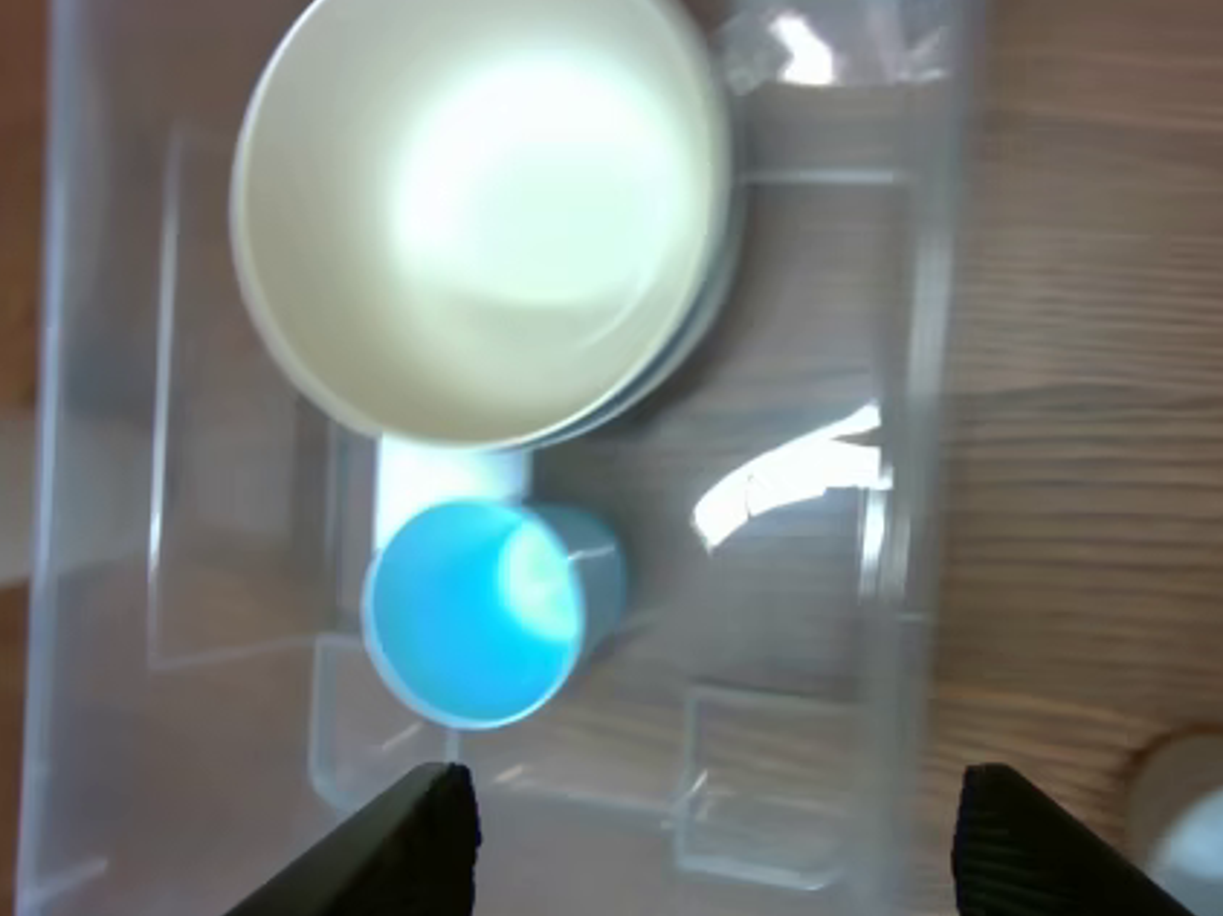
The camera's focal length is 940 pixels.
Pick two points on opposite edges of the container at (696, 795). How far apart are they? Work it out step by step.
Actual size ≈ 30.7 cm
Edges: (43, 458), (932, 492)
Size in pixels = √((932 - 43)² + (492 - 458)²) = 890 px
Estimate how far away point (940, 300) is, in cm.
36.1
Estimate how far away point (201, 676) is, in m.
0.445
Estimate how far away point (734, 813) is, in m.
0.385
